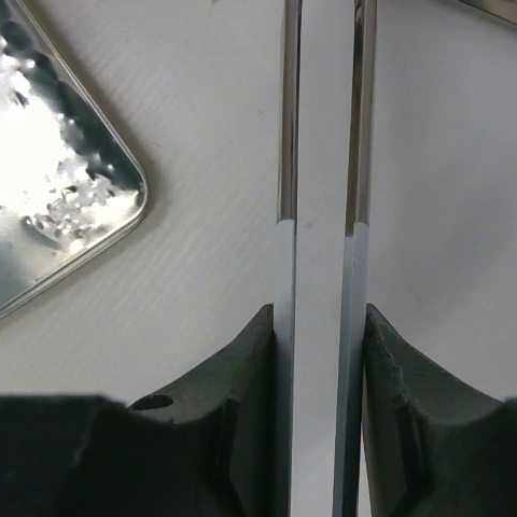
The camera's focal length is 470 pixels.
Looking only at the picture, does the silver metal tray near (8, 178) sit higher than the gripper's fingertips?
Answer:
Yes.
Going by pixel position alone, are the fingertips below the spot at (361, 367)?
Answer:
No.
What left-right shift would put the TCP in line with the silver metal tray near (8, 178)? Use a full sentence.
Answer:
I need to move sideways to line up with the silver metal tray near (8, 178), and the move is 13.6 cm to the left.
